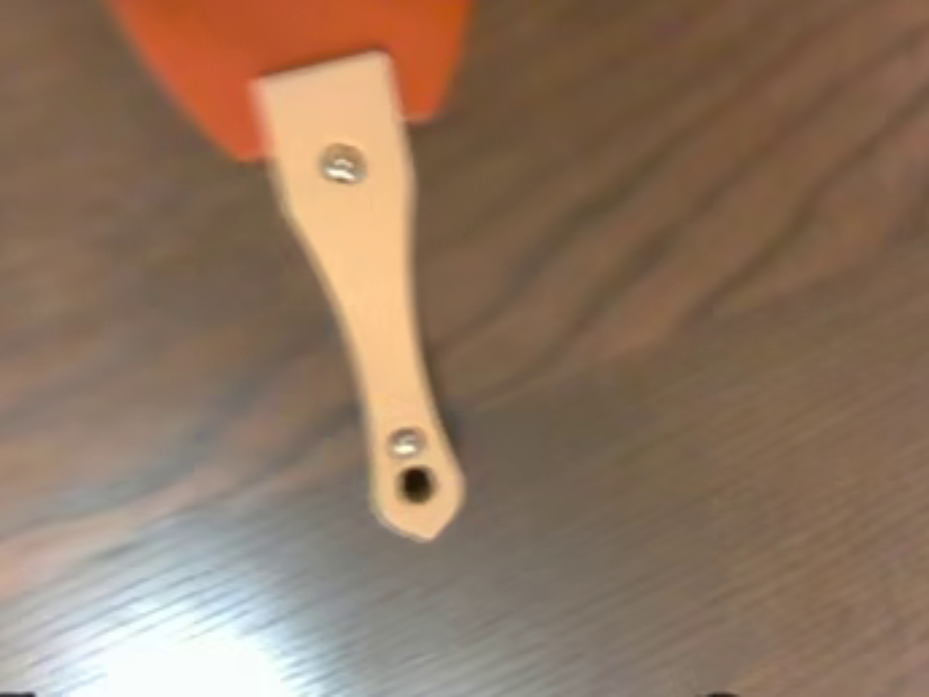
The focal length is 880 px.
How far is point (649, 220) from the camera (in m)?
0.247
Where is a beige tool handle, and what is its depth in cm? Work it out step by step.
Pixel: (328, 101)
Edge pixels: (320, 66), (425, 538)
Apparent size = sqrt((425 - 320)**2 + (538 - 66)**2) = 484 px
Real size ~ 12.6 cm
Distance = focal length * real size / apparent size = 880 * 12.6 / 484 = 22.9 cm
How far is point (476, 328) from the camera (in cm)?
25.0
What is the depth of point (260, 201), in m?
0.236
